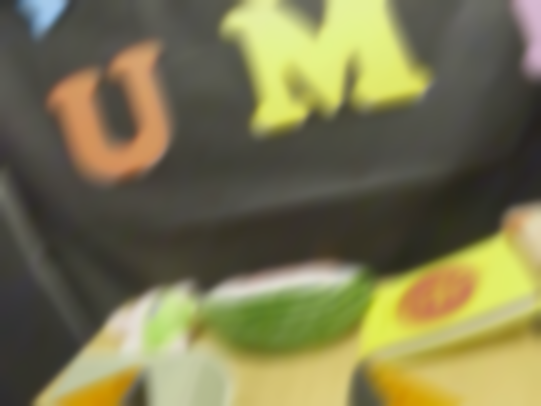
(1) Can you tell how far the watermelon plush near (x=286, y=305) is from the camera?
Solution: I'd estimate 57.7 centimetres.
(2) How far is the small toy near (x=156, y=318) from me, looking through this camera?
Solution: I'd estimate 66.7 centimetres.
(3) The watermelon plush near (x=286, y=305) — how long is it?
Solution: 28.6 centimetres.
